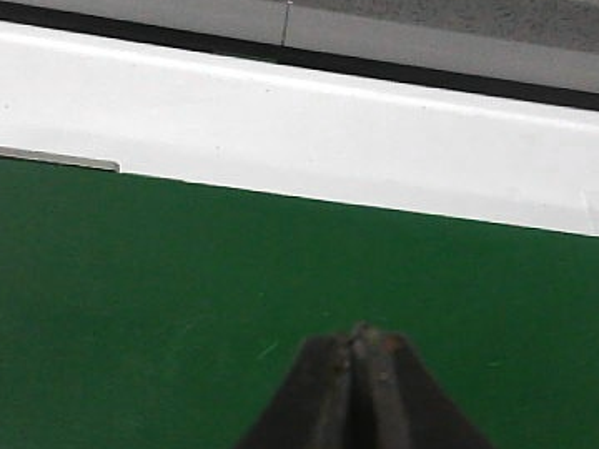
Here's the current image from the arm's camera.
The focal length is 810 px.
Prompt: How far is it from the bare green conveyor belt at (313,323) over to the point at (208,42)?
1: 5.8 centimeters
2: 26.5 centimeters
3: 12.4 centimeters
Response: 2

Prompt: how far is the point at (305,441) from the point at (29,130) in real life
1: 45.0 centimeters
2: 24.4 centimeters
Response: 1

Prompt: Work out whether the bare green conveyor belt at (313,323) or the point at (539,40) is the more distant one.
1: the bare green conveyor belt at (313,323)
2: the point at (539,40)
Response: 2

Prompt: What's the distance to the point at (330,50) from the camera position?
1: 56.2 centimeters
2: 29.0 centimeters
Response: 1

Prompt: Find the distance between the point at (305,441) and the camera.
1: 4.4 centimeters
2: 8.7 centimeters
Response: 2

